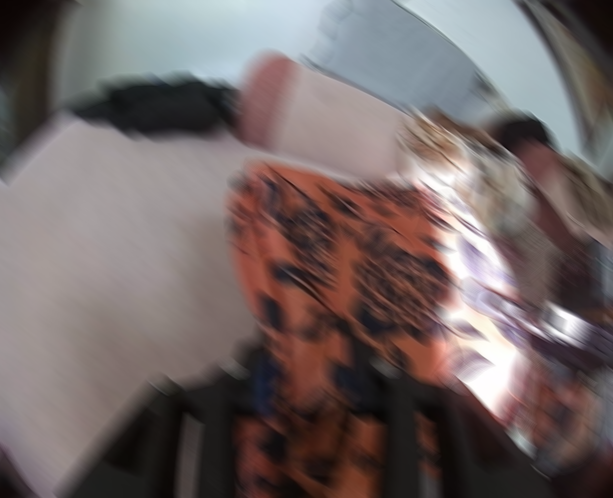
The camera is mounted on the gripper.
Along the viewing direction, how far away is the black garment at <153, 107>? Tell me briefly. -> The camera is 30.2 cm from the black garment at <153, 107>.
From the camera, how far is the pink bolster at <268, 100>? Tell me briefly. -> 44.6 cm or so.
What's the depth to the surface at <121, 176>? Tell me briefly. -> Looks like 26.4 cm.
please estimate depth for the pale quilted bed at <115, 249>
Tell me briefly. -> Close to 20.6 cm.
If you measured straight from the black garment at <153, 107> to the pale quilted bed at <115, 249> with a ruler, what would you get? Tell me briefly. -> My estimate is 29.9 cm.
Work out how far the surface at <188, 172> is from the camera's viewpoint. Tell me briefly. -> The depth is 32.6 cm.
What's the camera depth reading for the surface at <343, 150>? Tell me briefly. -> About 55.3 cm from the camera.
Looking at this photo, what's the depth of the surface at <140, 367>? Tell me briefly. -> Somewhere near 15.6 cm.
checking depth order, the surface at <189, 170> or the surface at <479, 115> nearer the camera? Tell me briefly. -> The surface at <189, 170>, I think.
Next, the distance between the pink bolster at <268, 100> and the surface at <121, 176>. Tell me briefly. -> Close to 36.2 cm.
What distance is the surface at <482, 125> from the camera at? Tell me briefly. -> Maybe 58.1 cm.
